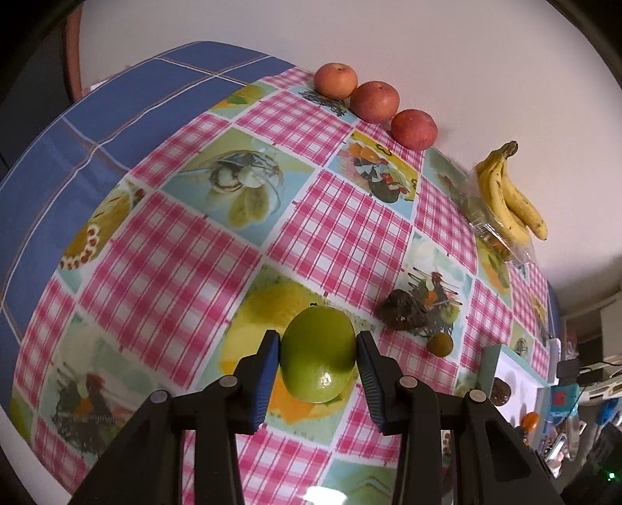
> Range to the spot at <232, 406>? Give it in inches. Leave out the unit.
2.6
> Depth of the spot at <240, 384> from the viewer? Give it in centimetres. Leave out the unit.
7.2
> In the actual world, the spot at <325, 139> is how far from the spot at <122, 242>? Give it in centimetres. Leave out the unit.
25.5
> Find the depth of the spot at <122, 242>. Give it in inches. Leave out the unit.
6.0
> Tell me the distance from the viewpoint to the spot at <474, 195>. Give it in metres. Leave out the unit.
0.292
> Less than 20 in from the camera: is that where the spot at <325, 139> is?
Yes
